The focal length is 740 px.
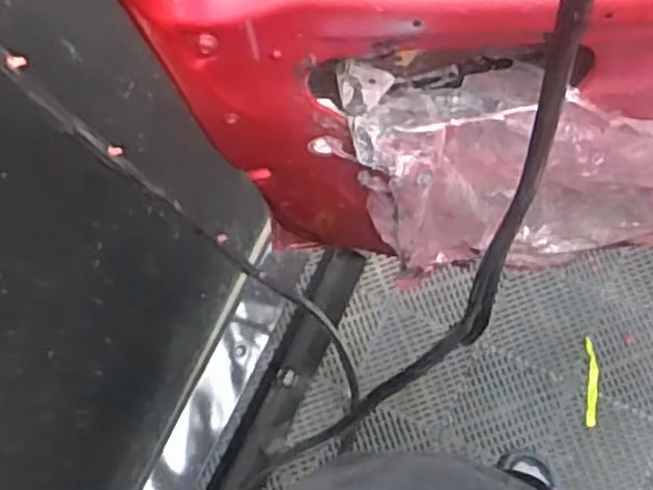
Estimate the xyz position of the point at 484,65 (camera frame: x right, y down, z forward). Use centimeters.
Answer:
(16.7, -18.8, 77.8)

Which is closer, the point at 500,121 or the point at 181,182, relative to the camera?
the point at 500,121

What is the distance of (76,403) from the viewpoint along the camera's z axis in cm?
115.3

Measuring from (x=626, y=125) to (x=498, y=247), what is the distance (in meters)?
0.24

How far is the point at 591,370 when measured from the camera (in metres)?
1.44

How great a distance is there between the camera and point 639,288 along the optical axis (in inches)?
57.83

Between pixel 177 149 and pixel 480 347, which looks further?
pixel 480 347

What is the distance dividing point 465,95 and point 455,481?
0.46m

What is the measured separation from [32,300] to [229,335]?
1.03 m

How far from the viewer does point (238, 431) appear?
147.8 centimetres

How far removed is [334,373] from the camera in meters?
1.46

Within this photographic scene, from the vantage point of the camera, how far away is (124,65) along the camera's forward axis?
36.52 inches

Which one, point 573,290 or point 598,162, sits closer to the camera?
point 598,162

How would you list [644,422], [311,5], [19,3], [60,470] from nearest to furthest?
[311,5] < [19,3] < [60,470] < [644,422]

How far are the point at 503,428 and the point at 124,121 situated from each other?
2.989 ft

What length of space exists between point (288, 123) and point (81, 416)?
27.02 inches

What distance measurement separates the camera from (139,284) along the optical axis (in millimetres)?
1190

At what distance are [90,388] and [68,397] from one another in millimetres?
57

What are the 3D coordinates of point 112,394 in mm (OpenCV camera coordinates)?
(-344, 246, 1257)

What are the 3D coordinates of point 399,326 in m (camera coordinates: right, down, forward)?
(0.151, 0.168, 1.504)

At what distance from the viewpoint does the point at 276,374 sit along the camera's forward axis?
58.41 inches

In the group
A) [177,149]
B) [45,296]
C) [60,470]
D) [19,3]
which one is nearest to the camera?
[19,3]

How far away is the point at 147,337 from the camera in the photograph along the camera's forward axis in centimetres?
130.3
